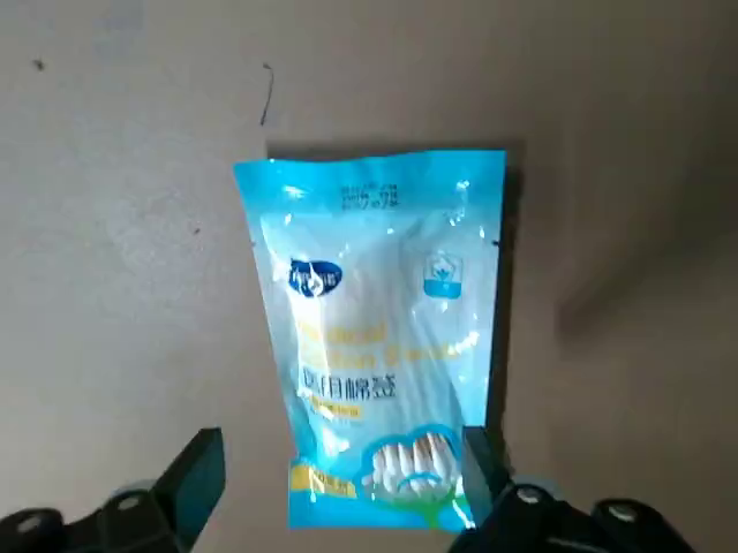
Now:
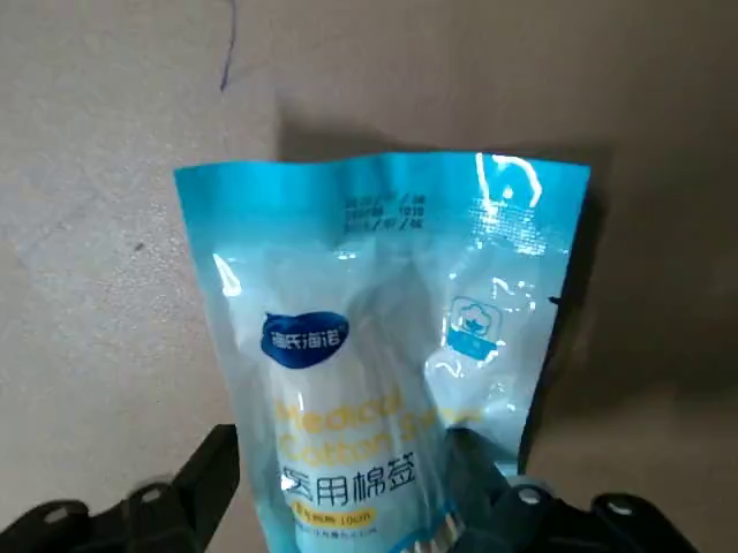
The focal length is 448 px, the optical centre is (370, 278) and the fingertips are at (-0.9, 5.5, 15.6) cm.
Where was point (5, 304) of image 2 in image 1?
[96, 274]
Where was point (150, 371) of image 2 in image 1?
[203, 323]
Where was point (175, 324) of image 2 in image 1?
[222, 286]
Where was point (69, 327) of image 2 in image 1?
[144, 290]
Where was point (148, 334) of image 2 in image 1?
[202, 294]
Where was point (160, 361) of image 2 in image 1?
[211, 315]
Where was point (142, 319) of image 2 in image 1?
[198, 283]
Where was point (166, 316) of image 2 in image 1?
[216, 280]
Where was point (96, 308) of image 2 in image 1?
[164, 274]
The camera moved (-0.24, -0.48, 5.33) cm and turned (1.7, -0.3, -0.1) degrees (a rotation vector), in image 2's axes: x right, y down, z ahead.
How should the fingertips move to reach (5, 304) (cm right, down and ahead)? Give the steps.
In image 1: (96, 274)
Lens distortion: small
Corrected for the turn = (96, 274) rotated by (-1.7, 0.3, 0.1) degrees = (99, 287)
Parallax in x = 99 - 5 = 94 px
Pixels from centre = 99 - 370 = -271 px
Depth = (focal length * move right - pixels from centre * move ahead) / parallax = (448 * (-0.24) - (-271) * 5.33) / 94 = (-107.52 - (-1444.43)) / 94 = 1336.91 / 94 = 14.2 cm
Right of the camera = (x - centre x) * depth / focal length = (5 - 370) * 14.2 / 448 = -11.6 cm
Down from the camera = (y - centre y) * depth / focal length = (304 - 278) * 14.2 / 448 = 0.8 cm
From the fingertips = (right, down, depth) - fingertips = (-11.6, 0.8, 14.2) - (-0.9, 5.5, 15.6) = (-10.7, -4.7, -1.4) cm
If I closed now, would that point be between the fingertips? no
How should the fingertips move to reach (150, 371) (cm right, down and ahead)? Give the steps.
In image 1: (203, 323)
Lens distortion: small
Corrected for the turn = (203, 323) rotated by (-1.7, 0.3, 0.1) degrees = (205, 336)
Parallax in x = 205 - 150 = 55 px
Pixels from centre = 205 - 370 = -165 px
Depth = (focal length * move right - pixels from centre * move ahead) / parallax = (448 * (-0.24) - (-165) * 5.33) / 55 = (-107.52 - (-879.45)) / 55 = 771.93 / 55 = 14.0 cm
Right of the camera = (x - centre x) * depth / focal length = (150 - 370) * 14.0 / 448 = -6.9 cm
Down from the camera = (y - centre y) * depth / focal length = (371 - 278) * 14.0 / 448 = 2.9 cm
From the fingertips = (right, down, depth) - fingertips = (-6.9, 2.9, 14.0) - (-0.9, 5.5, 15.6) = (-6.0, -2.6, -1.6) cm
If I closed now, would that point be between the fingertips? no
